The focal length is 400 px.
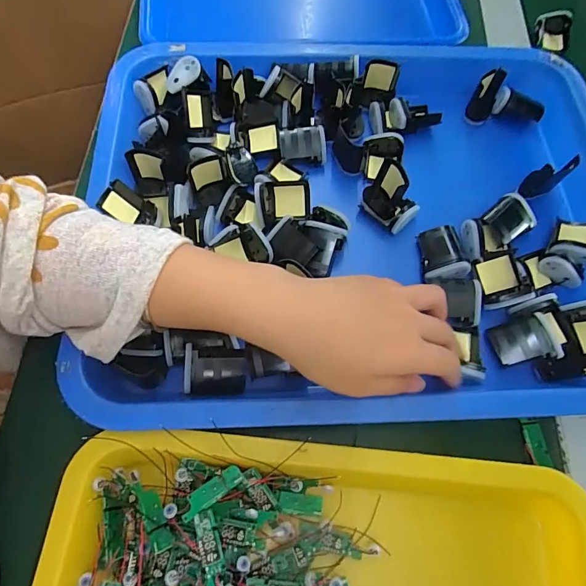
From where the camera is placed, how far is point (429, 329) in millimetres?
250

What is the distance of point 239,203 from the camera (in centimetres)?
34.7

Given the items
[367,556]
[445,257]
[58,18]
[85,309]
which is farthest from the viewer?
[58,18]

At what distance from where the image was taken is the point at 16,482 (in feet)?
0.85

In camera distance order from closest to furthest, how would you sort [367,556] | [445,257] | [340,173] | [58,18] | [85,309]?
[85,309] < [367,556] < [445,257] < [340,173] < [58,18]

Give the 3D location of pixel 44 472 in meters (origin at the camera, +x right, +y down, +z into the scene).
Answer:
(-0.164, 0.118, 0.264)

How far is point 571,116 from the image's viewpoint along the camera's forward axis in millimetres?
391

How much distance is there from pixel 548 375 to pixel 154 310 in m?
0.28

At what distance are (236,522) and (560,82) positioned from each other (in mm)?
465

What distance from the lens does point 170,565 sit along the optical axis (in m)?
0.24

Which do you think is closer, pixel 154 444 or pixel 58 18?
pixel 154 444

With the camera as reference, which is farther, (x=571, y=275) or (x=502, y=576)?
(x=571, y=275)

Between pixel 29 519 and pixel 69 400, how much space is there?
0.08 metres

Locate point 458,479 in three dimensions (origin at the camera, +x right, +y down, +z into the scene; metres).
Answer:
(0.104, 0.117, 0.252)

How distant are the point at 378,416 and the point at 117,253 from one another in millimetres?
185

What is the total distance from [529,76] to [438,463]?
1.197 feet

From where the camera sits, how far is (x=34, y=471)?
0.26 meters

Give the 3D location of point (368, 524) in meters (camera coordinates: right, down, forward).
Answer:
(0.050, 0.153, 0.265)

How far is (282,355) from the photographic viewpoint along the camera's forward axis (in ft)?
0.73

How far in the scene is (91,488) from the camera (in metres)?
0.24

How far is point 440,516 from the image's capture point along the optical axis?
0.887 feet

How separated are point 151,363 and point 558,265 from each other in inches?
12.72

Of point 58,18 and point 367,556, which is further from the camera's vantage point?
point 58,18
